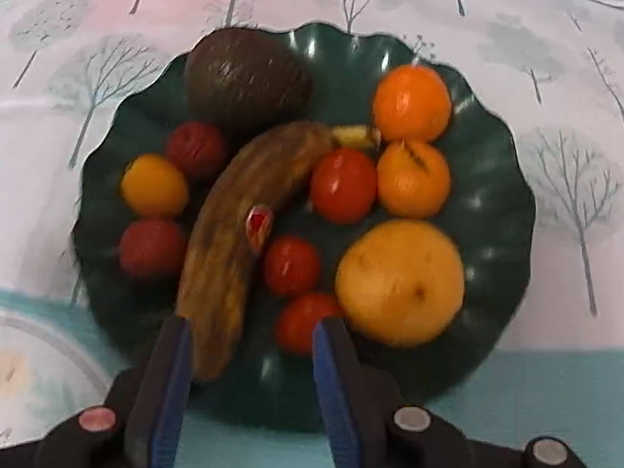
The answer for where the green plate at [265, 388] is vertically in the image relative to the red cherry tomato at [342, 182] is down.
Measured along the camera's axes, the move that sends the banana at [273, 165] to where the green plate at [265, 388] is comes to 0.4 cm to the left, 10.0 cm down and 2.5 cm back.
